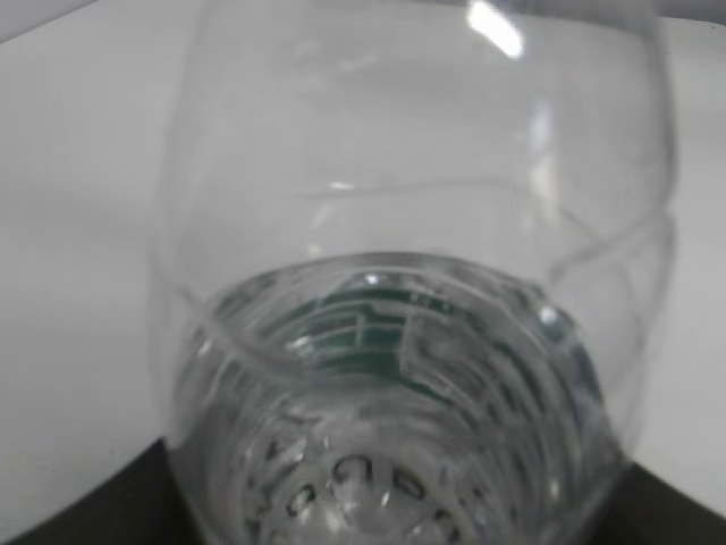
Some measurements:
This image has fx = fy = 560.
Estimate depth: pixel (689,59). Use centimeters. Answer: 45.1cm
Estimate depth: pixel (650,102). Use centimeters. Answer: 38.2cm
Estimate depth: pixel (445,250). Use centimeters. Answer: 24.9cm
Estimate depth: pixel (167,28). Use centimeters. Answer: 45.9cm
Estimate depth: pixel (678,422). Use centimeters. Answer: 18.1cm
